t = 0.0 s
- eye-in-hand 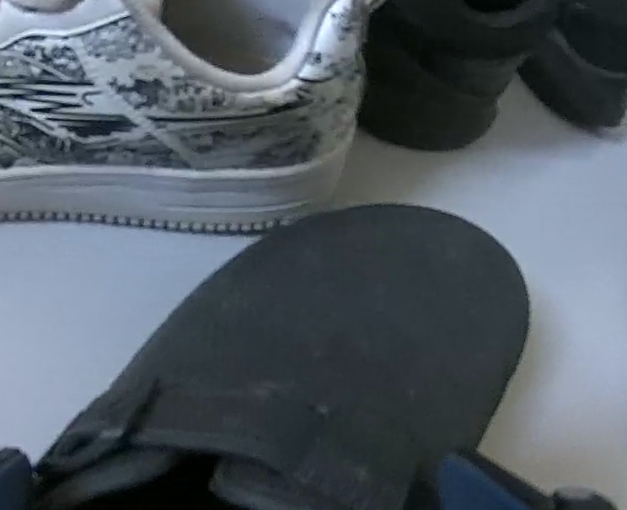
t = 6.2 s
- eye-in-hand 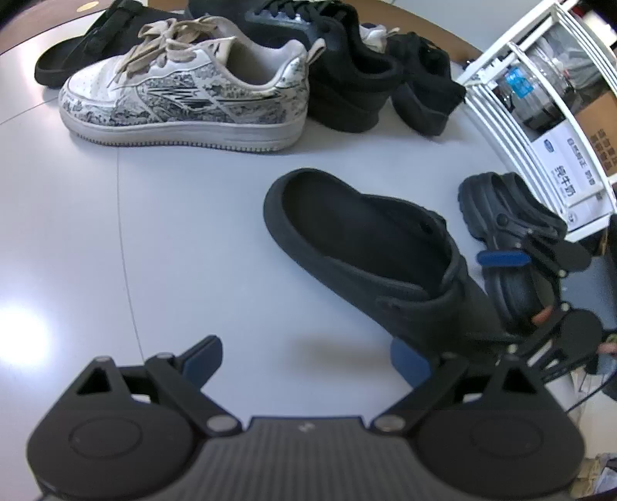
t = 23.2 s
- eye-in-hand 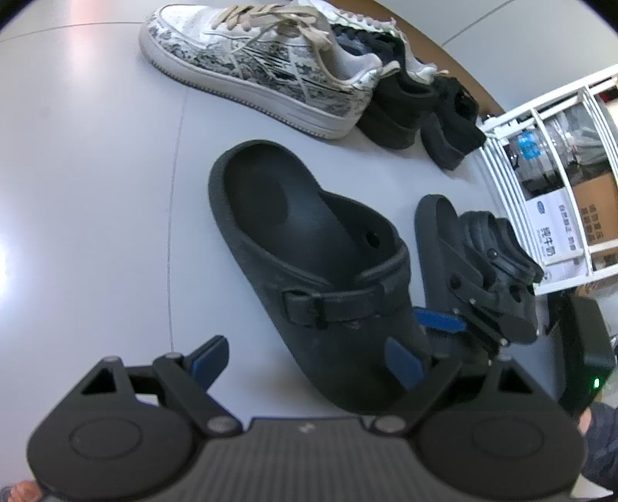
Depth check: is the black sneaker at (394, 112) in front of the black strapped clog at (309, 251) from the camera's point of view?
no
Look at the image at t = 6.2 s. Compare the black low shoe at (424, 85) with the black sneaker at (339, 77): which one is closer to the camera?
Going with the black sneaker.
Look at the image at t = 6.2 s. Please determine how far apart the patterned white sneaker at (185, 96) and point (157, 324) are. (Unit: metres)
Roughly 0.196 m.
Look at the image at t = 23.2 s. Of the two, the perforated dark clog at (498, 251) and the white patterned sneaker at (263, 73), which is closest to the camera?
Going with the white patterned sneaker.
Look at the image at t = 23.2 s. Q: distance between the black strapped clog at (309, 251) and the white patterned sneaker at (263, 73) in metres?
Roughly 0.187 m in a straight line.
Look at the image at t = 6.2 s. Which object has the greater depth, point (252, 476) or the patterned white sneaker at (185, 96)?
That's the patterned white sneaker at (185, 96).
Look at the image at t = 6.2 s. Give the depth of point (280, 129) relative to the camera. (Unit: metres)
Estimated at 0.252 m.
